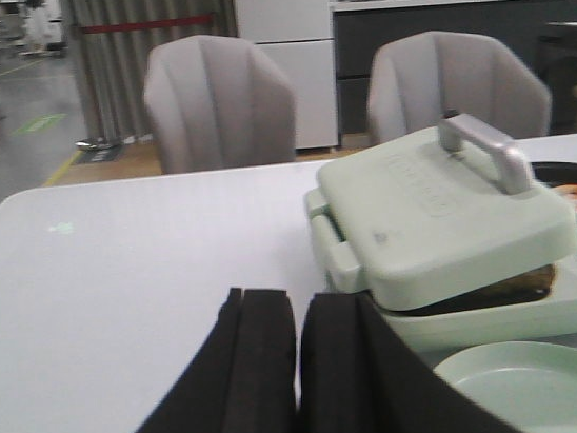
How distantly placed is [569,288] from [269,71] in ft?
4.71

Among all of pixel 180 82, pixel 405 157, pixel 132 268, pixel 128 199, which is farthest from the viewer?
pixel 180 82

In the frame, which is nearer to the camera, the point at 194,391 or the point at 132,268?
the point at 194,391

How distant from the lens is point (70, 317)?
20.70 inches

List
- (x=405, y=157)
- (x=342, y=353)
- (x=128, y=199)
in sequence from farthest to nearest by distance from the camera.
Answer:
(x=128, y=199) → (x=405, y=157) → (x=342, y=353)

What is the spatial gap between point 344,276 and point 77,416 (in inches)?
8.97

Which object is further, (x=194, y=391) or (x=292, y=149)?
(x=292, y=149)

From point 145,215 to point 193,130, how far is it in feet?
3.31

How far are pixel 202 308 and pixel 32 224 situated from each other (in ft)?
1.21

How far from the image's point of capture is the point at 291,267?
58.4cm

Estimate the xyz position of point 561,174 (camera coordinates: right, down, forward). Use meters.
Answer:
(0.326, -0.050, 0.609)

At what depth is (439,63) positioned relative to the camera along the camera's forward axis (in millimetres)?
1417

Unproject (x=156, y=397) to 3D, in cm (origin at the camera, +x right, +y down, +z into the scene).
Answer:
(-10.3, 14.1, 41.2)

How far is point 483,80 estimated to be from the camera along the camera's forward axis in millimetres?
1386

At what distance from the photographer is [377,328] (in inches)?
3.87

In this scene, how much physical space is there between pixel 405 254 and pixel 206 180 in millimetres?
547

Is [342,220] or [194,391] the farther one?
[342,220]

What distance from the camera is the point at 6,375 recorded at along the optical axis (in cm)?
45.1

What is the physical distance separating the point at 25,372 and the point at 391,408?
0.46 meters

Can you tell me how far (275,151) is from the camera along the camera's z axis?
1.77 m

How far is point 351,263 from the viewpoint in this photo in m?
0.41

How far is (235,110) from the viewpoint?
1.75 meters

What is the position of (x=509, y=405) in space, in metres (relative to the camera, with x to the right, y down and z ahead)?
(0.158, 0.135, 0.371)
